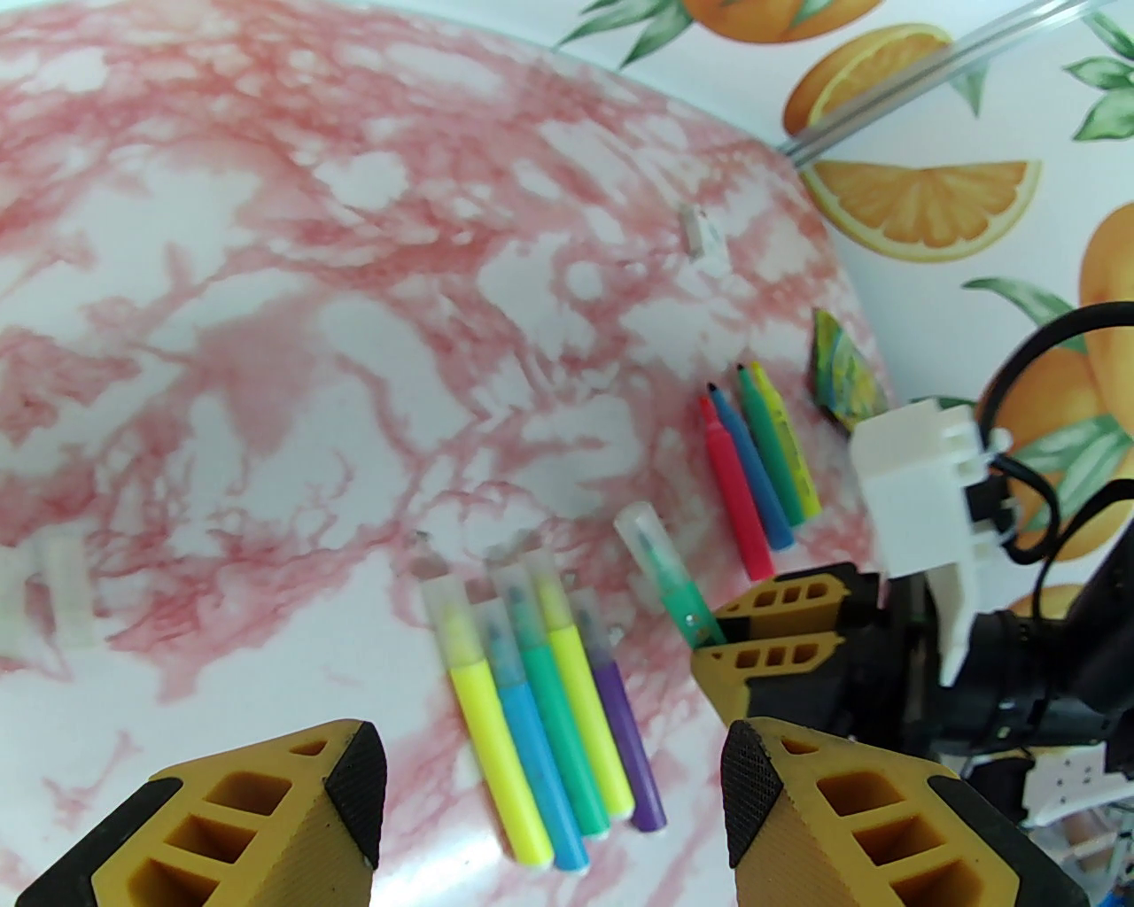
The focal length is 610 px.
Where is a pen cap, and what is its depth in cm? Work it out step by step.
Position in the image: (446, 602)
Edges: (438, 578), (468, 665)
Apparent size = sqrt((468 - 438)**2 + (665 - 578)**2) = 92 px
Real size ~ 3.5 cm
Distance = focal length * real size / apparent size = 610 * 3.5 / 92 = 23.2 cm
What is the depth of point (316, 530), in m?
0.21
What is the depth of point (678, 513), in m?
0.33
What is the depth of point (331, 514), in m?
0.21
